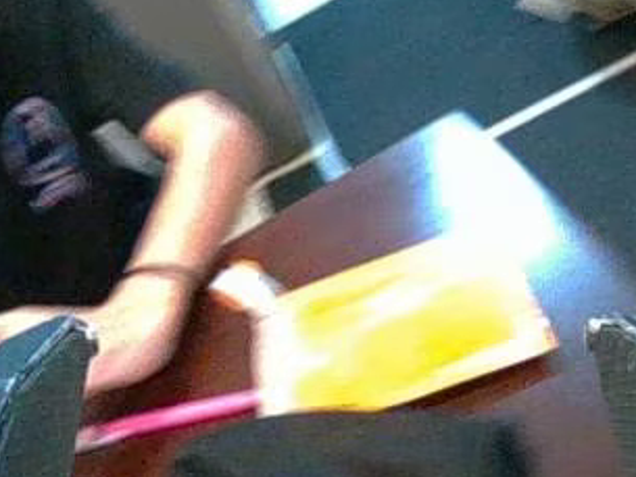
- distance camera to the surface at (x=186, y=440): 19in
- the surface at (x=343, y=198) camera depth: 23in
- the surface at (x=313, y=398) observed depth: 17in
- the surface at (x=113, y=355) compared to the surface at (x=284, y=223), nearer: The surface at (x=113, y=355)
- point-to-point distance the surface at (x=313, y=398)–the surface at (x=26, y=130): 18in
